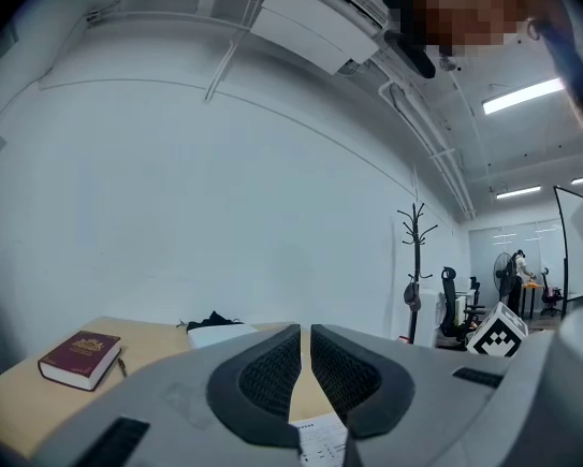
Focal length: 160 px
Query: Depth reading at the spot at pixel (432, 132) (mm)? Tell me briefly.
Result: About 1396 mm from the camera.
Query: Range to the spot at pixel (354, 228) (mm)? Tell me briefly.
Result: Estimated at 1160 mm.
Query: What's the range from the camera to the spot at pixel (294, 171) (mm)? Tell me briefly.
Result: Around 989 mm.
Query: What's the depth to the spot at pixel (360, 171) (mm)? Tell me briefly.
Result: I'd estimate 1305 mm.
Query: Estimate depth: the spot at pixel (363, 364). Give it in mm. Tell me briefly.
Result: About 57 mm.
